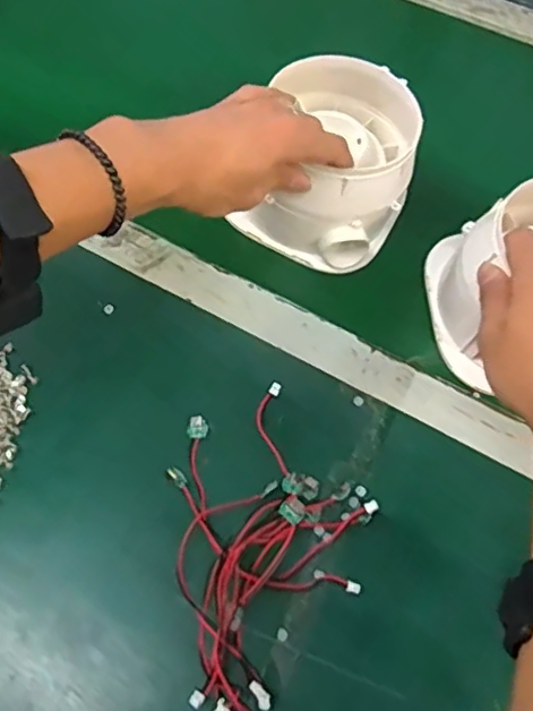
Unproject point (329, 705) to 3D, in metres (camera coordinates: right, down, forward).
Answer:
(0.032, 0.189, 0.400)

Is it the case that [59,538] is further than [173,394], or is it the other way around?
[173,394]

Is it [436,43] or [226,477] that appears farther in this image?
[436,43]

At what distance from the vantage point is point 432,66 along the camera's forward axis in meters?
0.765

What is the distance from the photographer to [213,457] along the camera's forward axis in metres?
0.447

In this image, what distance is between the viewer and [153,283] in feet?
1.618

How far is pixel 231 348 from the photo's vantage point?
1.561 feet

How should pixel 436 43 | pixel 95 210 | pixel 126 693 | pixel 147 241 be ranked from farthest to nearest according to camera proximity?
pixel 436 43, pixel 147 241, pixel 126 693, pixel 95 210

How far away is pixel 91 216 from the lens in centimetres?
33.4

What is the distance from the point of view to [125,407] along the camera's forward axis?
45.5cm

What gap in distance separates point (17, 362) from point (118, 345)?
0.234ft

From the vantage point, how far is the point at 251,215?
517mm

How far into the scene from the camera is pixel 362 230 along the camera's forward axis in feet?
1.641

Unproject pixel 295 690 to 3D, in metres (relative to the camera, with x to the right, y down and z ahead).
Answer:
(0.013, 0.181, 0.398)

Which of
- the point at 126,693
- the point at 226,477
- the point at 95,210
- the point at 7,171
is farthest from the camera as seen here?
the point at 226,477

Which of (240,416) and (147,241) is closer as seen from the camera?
(240,416)

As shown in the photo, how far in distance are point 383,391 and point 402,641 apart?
0.498 feet

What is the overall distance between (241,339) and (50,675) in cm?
23.5

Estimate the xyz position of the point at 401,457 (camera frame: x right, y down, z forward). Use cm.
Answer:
(8.5, 6.5, 46.3)

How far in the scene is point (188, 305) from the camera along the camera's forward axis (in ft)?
1.605

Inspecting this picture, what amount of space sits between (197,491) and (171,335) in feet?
0.372

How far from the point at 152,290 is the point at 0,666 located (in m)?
0.256

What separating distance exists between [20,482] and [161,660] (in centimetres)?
13.4
